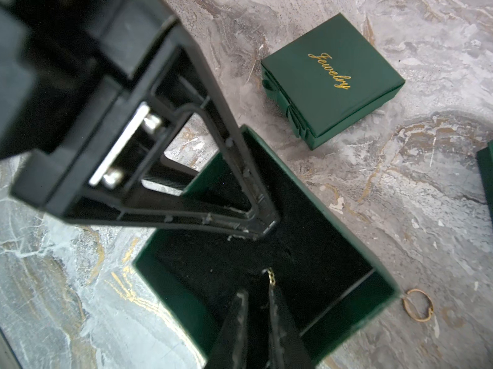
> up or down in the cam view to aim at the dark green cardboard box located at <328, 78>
Up
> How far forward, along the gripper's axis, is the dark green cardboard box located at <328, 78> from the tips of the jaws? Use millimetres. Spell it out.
One hundred twenty-seven millimetres
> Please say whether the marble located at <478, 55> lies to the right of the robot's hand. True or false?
True
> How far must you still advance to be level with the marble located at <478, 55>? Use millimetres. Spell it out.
One hundred seventy-two millimetres
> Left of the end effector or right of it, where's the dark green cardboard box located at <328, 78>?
Right
